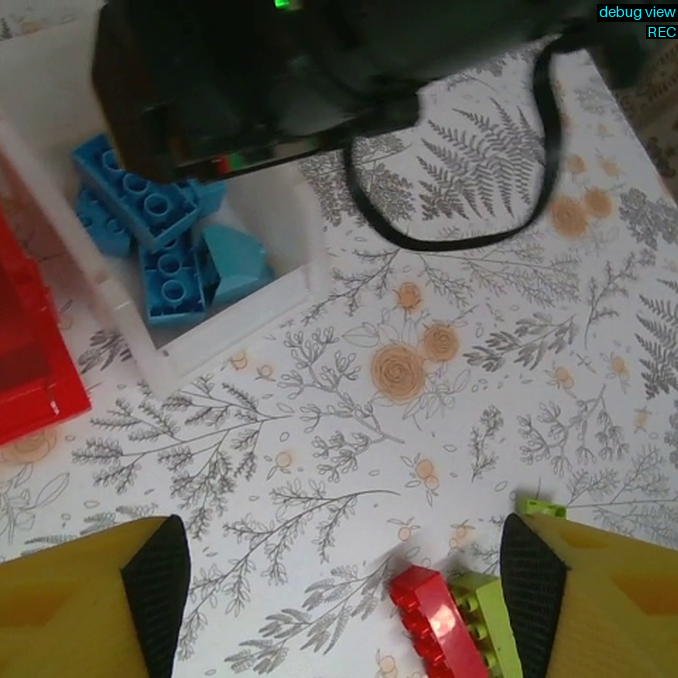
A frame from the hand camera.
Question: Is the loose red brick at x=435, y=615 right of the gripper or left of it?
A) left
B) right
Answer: B)

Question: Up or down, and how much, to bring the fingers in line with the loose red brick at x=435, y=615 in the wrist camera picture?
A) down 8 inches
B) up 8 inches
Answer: A)

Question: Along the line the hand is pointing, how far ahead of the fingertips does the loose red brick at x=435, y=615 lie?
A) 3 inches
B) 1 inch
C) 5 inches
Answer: C)

